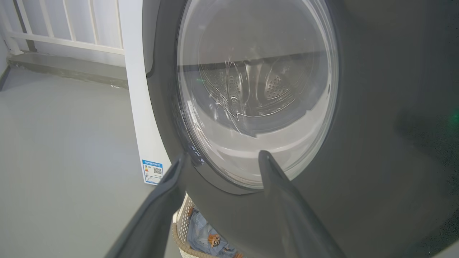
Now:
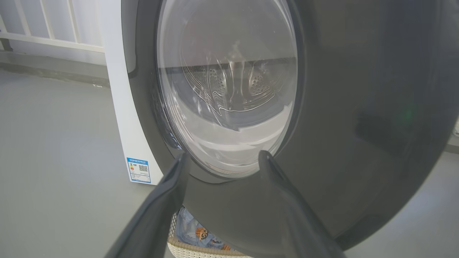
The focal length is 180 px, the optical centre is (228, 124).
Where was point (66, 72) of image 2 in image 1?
[86, 73]
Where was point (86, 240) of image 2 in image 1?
[99, 240]
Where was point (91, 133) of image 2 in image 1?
[108, 132]
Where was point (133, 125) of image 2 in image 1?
[149, 127]
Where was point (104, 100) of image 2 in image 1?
[121, 100]
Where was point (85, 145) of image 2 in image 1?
[101, 144]
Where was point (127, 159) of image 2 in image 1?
[142, 161]
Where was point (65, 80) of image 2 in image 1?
[85, 80]
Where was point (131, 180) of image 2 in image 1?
[145, 181]
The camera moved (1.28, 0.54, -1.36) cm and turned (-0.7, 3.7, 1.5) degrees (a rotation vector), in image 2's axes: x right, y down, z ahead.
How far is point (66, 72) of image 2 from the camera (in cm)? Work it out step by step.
Same point in image 1: (86, 73)
Lens distortion: too large to triangulate
Depth ~ 113.3 cm
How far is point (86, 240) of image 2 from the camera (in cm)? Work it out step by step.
Same point in image 1: (99, 240)
Lens distortion: too large to triangulate
Depth ~ 45.1 cm
